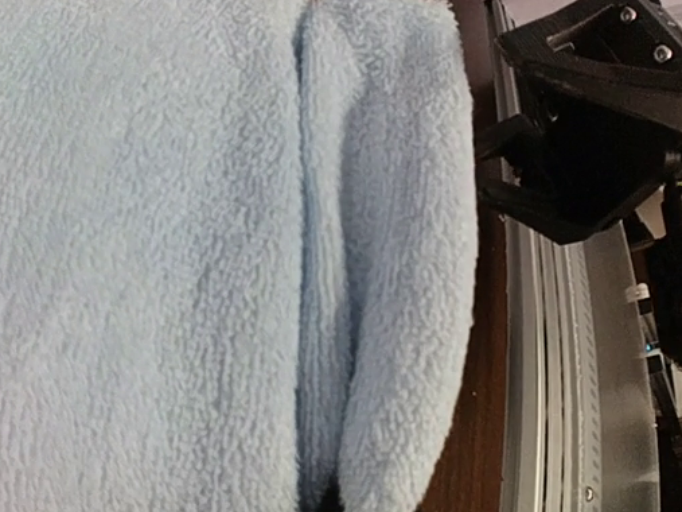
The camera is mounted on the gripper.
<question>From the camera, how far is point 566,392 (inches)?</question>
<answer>10.0 in</answer>
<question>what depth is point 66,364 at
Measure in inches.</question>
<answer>2.3 in</answer>
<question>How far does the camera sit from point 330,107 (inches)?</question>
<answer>4.3 in</answer>
